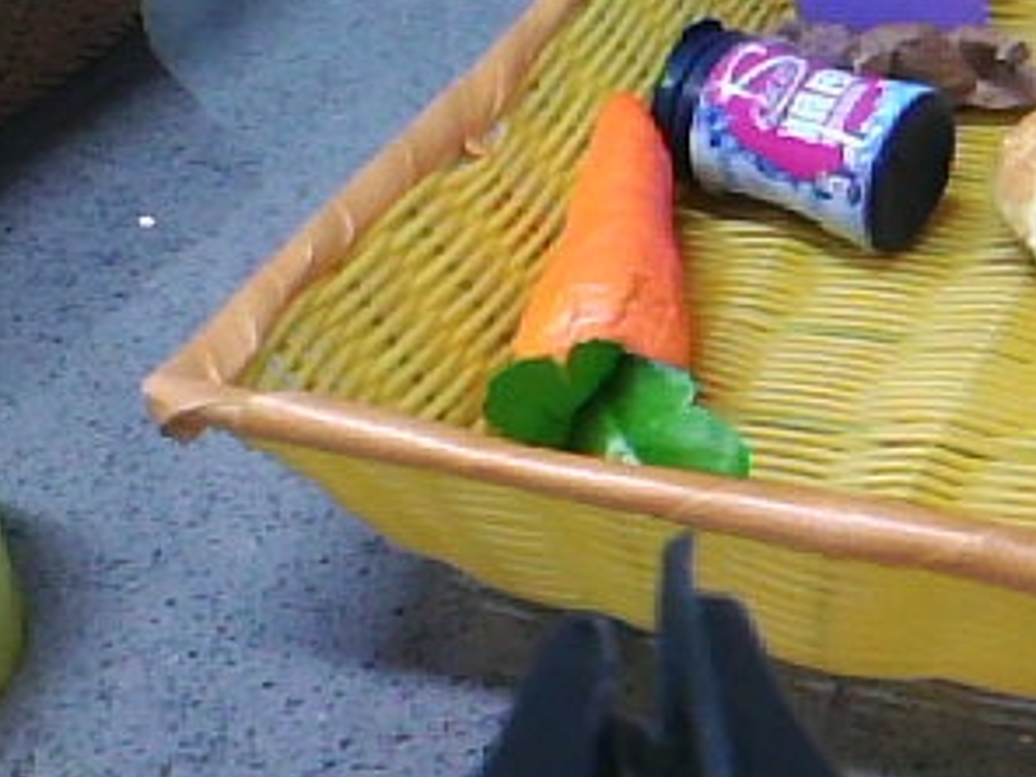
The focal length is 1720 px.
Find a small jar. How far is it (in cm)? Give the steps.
Location: (817, 138)
Opposite edges: (658, 79), (944, 184)
Size in pixels = sqrt((944 - 658)^2 + (184 - 79)^2) = 305 px
True size ≈ 8.8 cm
Distance from the camera = focal length * true size / size in pixels = 1720 * 8.8 / 305 = 49.6 cm
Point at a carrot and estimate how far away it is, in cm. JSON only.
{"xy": [614, 285], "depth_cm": 39.9}
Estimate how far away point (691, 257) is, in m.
0.492
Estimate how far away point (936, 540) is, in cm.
28.6
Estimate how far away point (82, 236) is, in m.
0.533
